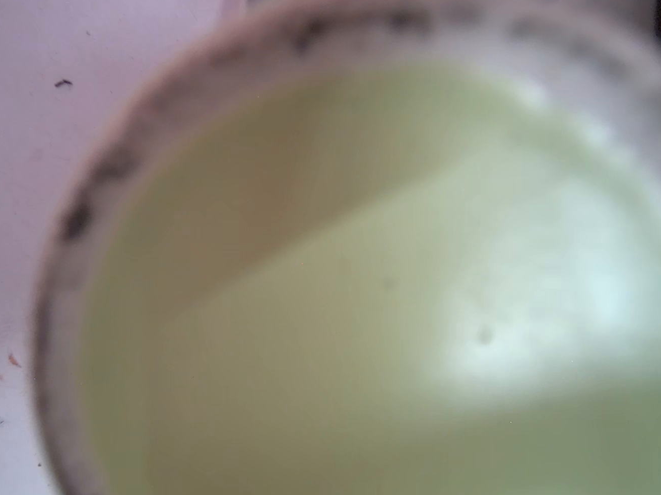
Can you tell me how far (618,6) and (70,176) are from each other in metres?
0.24

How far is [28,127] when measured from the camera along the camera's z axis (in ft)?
0.45

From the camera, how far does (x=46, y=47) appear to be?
0.13 meters

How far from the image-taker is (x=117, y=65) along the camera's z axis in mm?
137

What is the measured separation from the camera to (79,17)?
13.3 centimetres

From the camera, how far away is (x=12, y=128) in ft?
0.45

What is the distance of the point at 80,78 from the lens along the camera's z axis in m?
0.14

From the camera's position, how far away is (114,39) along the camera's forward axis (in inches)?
5.33

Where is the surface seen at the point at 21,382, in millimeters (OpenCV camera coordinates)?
(-160, 66, 156)

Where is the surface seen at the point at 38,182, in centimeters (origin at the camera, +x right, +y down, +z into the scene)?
(-13.7, -2.8, 14.2)

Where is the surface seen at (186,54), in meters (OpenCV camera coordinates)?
(-0.061, -0.076, 0.136)

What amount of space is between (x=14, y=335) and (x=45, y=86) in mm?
115

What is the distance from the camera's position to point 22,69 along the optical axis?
134 mm

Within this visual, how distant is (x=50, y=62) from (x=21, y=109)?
2.4 centimetres

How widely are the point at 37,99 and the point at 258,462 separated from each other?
0.570 ft

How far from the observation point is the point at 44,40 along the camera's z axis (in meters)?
0.13
